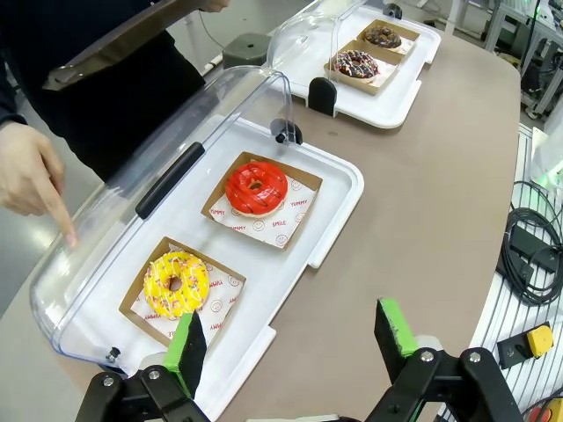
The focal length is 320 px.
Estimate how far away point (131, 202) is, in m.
0.30
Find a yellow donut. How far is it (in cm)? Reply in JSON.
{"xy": [185, 267], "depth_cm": 41.2}
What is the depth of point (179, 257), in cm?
42.3
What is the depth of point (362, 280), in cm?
43.3
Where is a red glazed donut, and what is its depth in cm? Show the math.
Location: (257, 186)
Edges: (237, 210), (275, 166)
Span in the image = √((275 - 237)² + (210 - 166)²) = 58 px
True span ≈ 9.1 cm
Distance = focal length × true span / span in the image = 320 × 9.1 / 58 = 50.2 cm
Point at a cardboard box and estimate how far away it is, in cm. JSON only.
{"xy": [163, 248], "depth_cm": 44.1}
